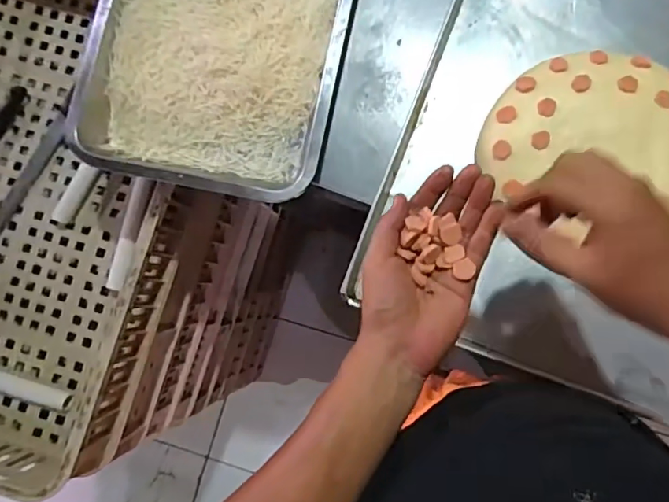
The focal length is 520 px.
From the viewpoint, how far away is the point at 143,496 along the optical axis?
1449 millimetres

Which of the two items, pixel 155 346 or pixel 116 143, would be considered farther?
pixel 155 346

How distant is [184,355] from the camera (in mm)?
829

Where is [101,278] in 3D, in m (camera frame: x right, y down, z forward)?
(-0.298, 0.035, 0.699)

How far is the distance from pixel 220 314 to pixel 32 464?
0.347m

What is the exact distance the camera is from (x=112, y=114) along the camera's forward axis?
58.3 cm

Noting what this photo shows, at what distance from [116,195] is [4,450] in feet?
1.086

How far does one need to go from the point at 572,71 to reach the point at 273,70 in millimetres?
304

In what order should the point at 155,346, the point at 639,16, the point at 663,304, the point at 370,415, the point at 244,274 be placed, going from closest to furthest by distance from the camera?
the point at 663,304
the point at 370,415
the point at 639,16
the point at 155,346
the point at 244,274

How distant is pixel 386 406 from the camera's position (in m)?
0.388

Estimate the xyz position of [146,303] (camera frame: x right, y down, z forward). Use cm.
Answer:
(-23.2, 6.4, 67.2)

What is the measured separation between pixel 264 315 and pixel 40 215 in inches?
24.14

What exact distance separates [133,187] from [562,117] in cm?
50.6

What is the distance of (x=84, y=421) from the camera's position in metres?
0.587

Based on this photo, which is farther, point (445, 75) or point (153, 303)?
point (153, 303)

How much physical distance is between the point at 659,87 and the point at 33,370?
782 mm

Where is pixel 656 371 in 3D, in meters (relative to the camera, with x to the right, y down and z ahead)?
(0.314, 0.117, 0.495)

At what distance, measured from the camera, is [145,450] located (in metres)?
1.437

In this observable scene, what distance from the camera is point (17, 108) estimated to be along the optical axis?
2.368 feet

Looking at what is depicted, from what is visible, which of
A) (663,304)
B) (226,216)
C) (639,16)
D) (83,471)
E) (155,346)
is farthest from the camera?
(226,216)

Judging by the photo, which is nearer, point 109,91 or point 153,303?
point 109,91

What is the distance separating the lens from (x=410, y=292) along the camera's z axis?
0.404 meters

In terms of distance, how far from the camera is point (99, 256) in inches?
27.53
